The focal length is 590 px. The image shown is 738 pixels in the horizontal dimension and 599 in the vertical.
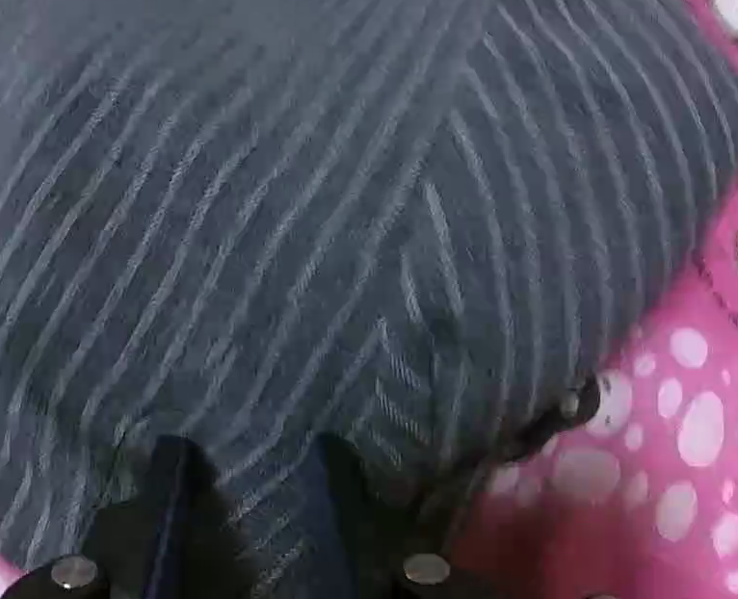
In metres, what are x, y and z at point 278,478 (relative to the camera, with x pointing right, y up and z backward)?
(-0.017, -0.035, -0.111)

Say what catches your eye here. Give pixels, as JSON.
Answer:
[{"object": "garment", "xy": [255, 131]}]

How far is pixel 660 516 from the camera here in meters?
0.15

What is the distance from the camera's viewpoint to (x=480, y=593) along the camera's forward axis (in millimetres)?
75

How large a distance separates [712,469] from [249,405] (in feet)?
0.47

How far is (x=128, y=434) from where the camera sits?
0.371 ft

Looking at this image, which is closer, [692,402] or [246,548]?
[246,548]

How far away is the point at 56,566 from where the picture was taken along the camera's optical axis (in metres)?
0.07

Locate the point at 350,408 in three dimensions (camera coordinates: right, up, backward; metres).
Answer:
(-0.003, -0.021, -0.116)

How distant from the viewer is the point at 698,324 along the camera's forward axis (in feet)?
0.59

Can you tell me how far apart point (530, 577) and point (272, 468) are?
0.09m

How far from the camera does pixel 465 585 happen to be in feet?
0.25

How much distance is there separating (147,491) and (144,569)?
20 millimetres

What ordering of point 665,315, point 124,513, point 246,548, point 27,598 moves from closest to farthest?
point 27,598 < point 124,513 < point 246,548 < point 665,315

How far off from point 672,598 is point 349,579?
12.4 cm

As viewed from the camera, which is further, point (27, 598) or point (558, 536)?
point (558, 536)

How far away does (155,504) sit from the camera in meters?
0.09

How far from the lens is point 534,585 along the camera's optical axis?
14.8 cm
